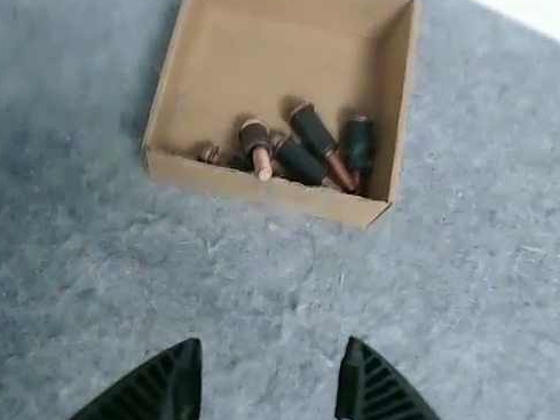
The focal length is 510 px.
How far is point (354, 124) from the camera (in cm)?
35.3
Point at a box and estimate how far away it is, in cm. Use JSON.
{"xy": [251, 46], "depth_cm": 37.9}
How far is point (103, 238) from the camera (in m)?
0.332
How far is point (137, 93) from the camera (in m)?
0.362
